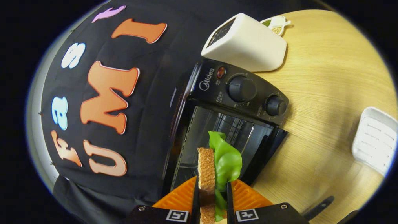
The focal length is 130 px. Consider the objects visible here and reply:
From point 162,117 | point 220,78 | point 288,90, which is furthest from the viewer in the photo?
point 162,117

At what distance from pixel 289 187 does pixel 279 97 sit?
0.591 ft

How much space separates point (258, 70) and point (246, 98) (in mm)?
202

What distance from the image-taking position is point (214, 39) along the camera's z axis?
29.7 centimetres

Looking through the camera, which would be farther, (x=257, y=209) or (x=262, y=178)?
(x=262, y=178)

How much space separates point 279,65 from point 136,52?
587 millimetres

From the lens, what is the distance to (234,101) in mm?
155

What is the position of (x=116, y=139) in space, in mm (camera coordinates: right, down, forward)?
(-450, 151, 580)

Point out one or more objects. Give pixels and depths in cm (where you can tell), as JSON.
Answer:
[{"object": "green lettuce leaf", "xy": [227, 162], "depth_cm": 11.7}, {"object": "wooden table", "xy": [329, 77]}, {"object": "white pop-up toaster", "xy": [246, 42], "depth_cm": 19.8}, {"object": "white ridged tray", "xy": [375, 138]}, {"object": "black toaster oven", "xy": [242, 91], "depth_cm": 13.9}, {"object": "dark bar", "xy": [318, 207]}]

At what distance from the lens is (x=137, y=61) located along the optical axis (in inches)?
20.30

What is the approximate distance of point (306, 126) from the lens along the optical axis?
16.3 cm

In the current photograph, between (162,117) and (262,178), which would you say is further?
(162,117)

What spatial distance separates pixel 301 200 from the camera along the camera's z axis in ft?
0.34

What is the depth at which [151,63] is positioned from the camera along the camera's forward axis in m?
0.54

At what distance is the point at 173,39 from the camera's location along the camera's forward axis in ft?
1.73

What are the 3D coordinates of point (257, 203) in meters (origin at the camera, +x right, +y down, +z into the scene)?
(0.043, 0.079, 0.065)

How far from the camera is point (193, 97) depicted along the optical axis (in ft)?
0.47

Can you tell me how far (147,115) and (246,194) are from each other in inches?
23.27
